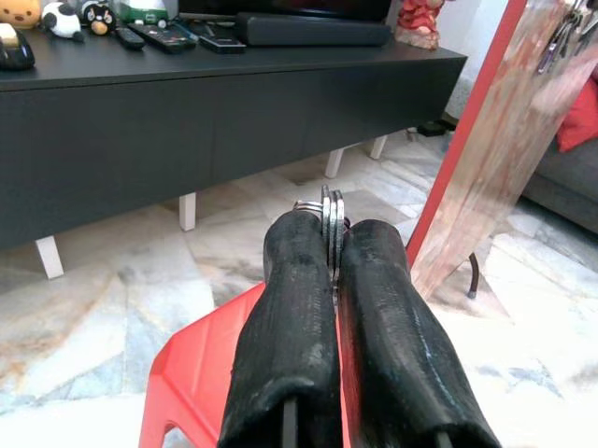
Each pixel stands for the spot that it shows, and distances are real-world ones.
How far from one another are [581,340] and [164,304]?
1.333 m

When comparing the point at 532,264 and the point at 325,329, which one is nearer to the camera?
the point at 325,329

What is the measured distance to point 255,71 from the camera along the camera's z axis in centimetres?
97.2

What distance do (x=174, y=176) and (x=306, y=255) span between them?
37.90 inches

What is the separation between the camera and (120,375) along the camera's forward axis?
2.766 feet

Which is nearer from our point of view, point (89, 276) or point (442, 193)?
point (442, 193)

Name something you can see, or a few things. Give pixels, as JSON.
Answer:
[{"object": "key ring", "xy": [329, 210]}]

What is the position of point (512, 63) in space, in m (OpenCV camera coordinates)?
(0.265, -0.205, 0.467)

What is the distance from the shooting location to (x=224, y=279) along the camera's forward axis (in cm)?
111.8

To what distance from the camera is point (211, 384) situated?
415mm

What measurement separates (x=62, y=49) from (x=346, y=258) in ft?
3.109

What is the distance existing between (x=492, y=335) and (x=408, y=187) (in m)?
0.847

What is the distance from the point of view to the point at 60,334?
2.912 ft

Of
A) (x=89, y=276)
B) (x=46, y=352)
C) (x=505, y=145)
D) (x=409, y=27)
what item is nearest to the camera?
(x=505, y=145)

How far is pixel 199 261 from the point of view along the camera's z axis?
1150mm

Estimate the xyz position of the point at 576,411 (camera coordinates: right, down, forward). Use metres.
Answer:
(0.747, 0.502, 1.020)

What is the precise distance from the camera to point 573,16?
20.97 inches

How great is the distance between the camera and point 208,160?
102.6 cm
